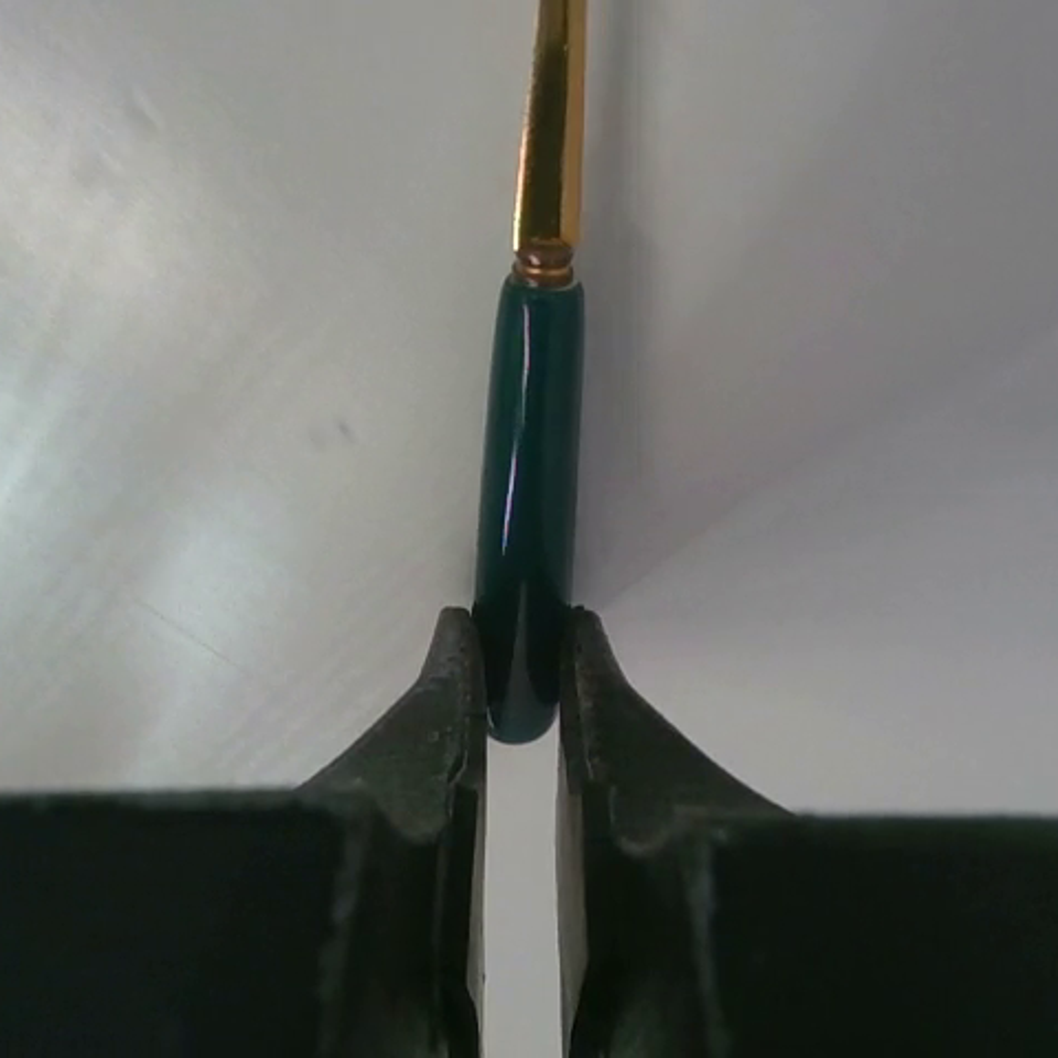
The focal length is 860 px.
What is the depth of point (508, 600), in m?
0.132
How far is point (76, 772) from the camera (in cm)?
18.7
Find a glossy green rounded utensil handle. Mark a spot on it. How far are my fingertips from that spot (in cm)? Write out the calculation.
Where the fingertips would meet: pixel (527, 626), depth ≈ 14.9 cm
Glossy green rounded utensil handle: pixel (534, 402), depth ≈ 11.6 cm
Ahead = object depth - fingertip depth = 11.6 - 14.9 = -3.3 cm
Right of the fingertips ≈ 0.1 cm
Down from the fingertips ≈ -3.4 cm
Distance = √(ahead² + right² + down²) = √((-3.3)² + 0.1² + (-3.4)²) = 4.7 cm
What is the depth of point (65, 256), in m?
0.115
